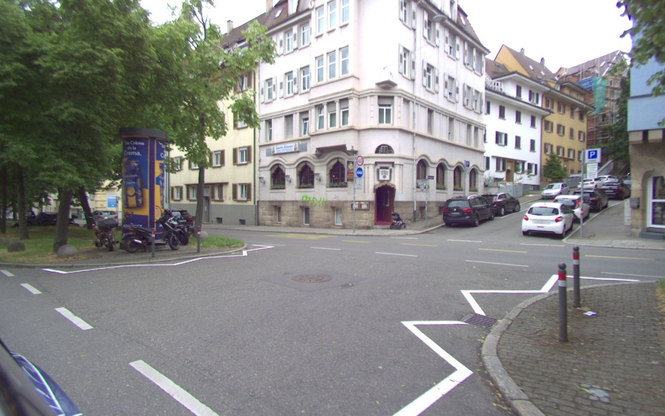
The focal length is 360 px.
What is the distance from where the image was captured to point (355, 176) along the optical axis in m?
20.7

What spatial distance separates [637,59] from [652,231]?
1543cm

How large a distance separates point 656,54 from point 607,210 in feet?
94.2

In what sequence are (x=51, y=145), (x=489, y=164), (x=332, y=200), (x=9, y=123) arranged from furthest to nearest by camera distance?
(x=489, y=164) → (x=332, y=200) → (x=51, y=145) → (x=9, y=123)

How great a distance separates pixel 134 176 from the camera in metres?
12.6

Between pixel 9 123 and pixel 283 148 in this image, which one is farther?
pixel 283 148

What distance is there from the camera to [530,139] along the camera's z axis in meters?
47.5

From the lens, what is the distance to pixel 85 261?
36.9 ft

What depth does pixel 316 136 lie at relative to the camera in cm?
2347

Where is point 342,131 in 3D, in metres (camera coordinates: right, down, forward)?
(0.64, -4.48, 21.89)

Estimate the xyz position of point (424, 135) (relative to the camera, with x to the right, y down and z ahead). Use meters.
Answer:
(6.43, -4.92, 25.30)

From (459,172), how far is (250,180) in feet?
55.4

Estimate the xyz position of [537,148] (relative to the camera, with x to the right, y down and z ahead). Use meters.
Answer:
(27.50, -7.82, 48.60)

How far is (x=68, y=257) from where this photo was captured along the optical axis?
39.0 ft

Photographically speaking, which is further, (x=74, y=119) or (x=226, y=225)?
(x=226, y=225)

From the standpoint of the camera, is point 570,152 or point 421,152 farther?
point 570,152

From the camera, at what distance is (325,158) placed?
2382 centimetres

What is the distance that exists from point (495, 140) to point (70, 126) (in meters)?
42.5

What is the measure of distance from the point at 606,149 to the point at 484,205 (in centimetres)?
3994

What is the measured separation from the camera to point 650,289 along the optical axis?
6202 millimetres

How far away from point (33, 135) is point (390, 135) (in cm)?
1694

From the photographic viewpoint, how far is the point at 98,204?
56.3 metres

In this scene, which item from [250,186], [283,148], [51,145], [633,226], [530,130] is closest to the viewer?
[51,145]
